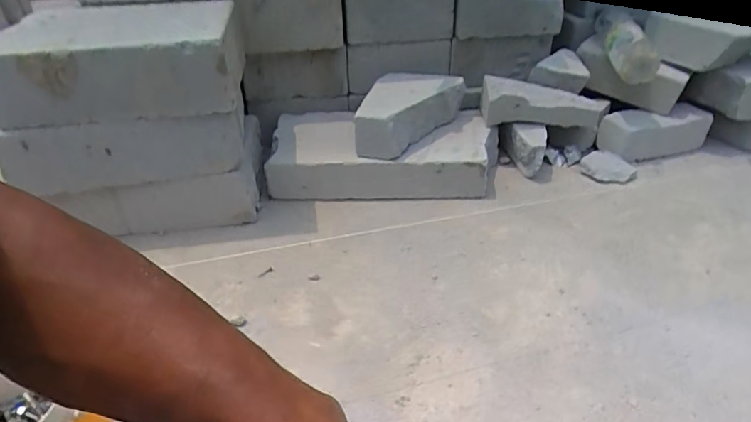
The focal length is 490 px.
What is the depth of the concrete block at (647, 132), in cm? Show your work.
Opposite edges: (595, 140), (711, 125)
Physical span ~ 21.8 cm
Span in the image = sqrt((711 - 595)**2 + (140 - 125)**2) = 117 px
Depth = focal length * physical span / span in the image = 490 * 21.8 / 117 = 91.3 cm
